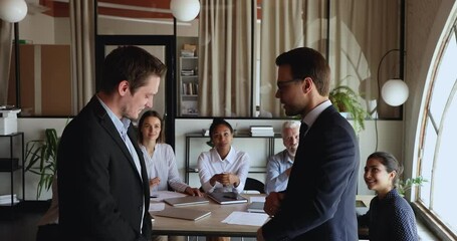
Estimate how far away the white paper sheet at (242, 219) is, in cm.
321.7
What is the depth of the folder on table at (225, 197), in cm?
370.1
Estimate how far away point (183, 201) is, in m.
3.64
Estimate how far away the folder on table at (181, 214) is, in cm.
329.9
